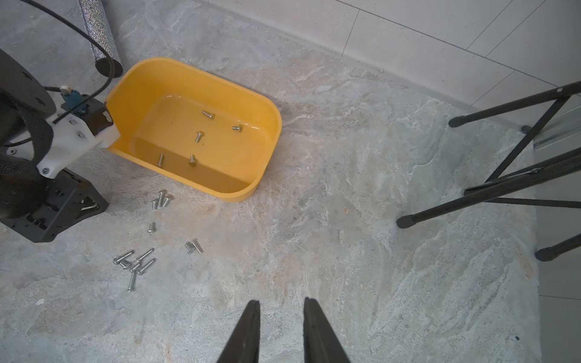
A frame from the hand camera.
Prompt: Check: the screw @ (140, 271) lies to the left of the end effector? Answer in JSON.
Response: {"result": true}

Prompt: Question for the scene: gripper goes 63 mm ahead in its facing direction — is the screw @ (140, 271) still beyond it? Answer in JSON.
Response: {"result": true}

